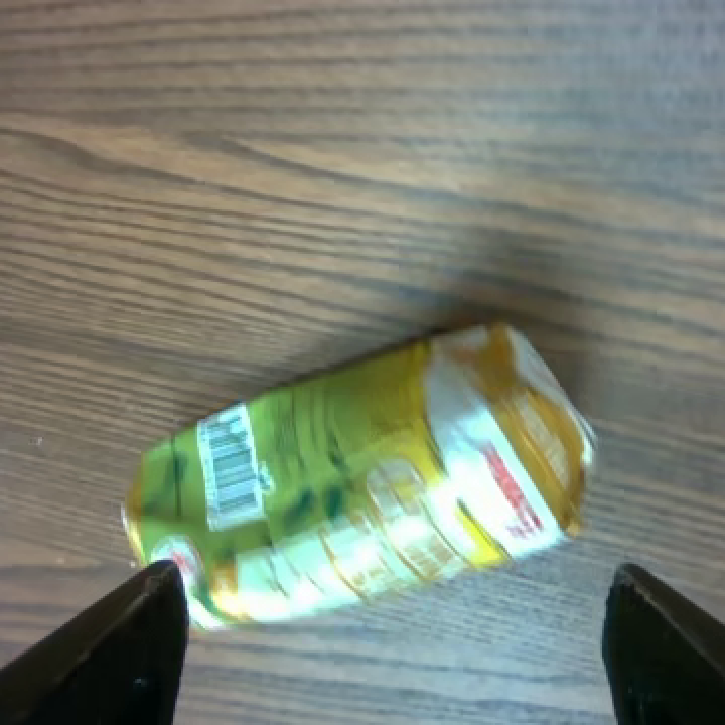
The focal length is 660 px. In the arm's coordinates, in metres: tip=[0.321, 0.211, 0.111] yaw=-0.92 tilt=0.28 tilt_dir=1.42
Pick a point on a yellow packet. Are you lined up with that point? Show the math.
Yellow packet: at (387, 476)
Going straight down, the gripper lands at: (447, 442)
Gap right in the image: about -0.014 m
Gap up in the image: about -0.010 m
Image right, in the arm's axes = (cos(yaw), sin(yaw)) = (cos(-0.92), sin(-0.92)) = (0.606, -0.796)
Image up, in the arm's axes = (-sin(yaw), cos(yaw)) = (0.796, 0.606)
Move = gap right * image right + gap up * image up = -0.014 * (0.606, -0.796) + (-0.010) * (0.796, 0.606) = (-0.016, 0.005) m
Goal = tip + move = (0.321, 0.211) + (-0.016, 0.005) = (0.305, 0.216) m
Length of the move = sqrt((-0.016)^2 + 0.005^2) = 0.017 m
Lined up (within 0.02 m)? 0.017 < 0.02, so yes
